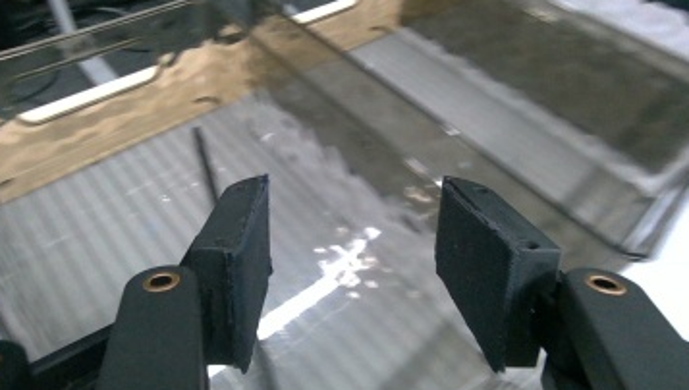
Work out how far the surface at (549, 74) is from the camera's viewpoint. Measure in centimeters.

Approx. 31.5 centimeters

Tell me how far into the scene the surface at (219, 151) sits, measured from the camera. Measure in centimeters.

Approx. 26.7 centimeters

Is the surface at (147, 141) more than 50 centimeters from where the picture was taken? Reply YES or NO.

NO

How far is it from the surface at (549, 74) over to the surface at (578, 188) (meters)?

Approx. 0.087 meters

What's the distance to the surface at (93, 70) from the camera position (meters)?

Approx. 0.226 meters

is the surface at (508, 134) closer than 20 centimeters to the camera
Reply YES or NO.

NO

